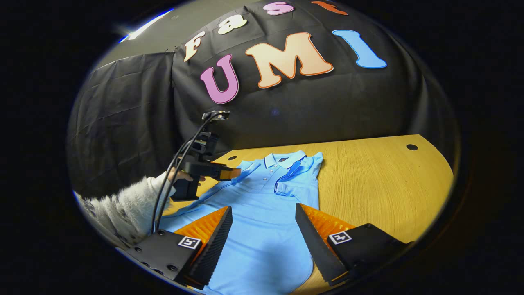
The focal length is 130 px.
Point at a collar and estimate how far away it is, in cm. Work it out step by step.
Position in the image: (293, 157)
Endpoints: (264, 163), (302, 158)
Span in pixels = sqrt((302 - 264)^2 + (163 - 158)^2) = 38 px
Actual span: about 14.9 cm
Depth = focal length * actual span / span in pixels = 130 * 14.9 / 38 = 51.0 cm
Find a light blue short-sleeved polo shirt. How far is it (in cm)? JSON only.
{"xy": [270, 234], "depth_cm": 20.1}
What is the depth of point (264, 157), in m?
0.57
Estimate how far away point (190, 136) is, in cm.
91.3
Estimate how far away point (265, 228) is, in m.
0.22
